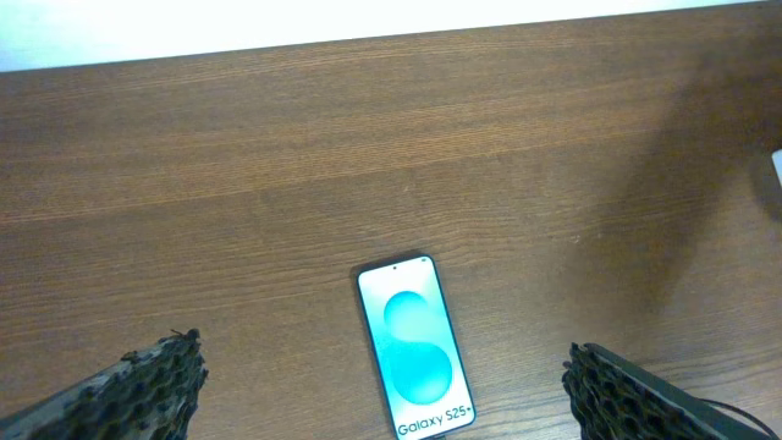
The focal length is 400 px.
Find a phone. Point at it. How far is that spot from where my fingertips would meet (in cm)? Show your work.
Where the fingertips would meet: pixel (388, 361), depth ≈ 9.5 cm
Phone: pixel (400, 291), depth ≈ 37.0 cm
Ahead = object depth − fingertip depth = 37.0 − 9.5 = 27.5 cm
Right of the fingertips ≈ 0.9 cm
Down from the fingertips ≈ 3.2 cm
Total distance = √(ahead² + right² + down²) = √(27.5² + 0.9² + 3.2²) = 27.7 cm
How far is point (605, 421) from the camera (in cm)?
8.4
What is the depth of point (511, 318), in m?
0.39
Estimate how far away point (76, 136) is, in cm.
36.9
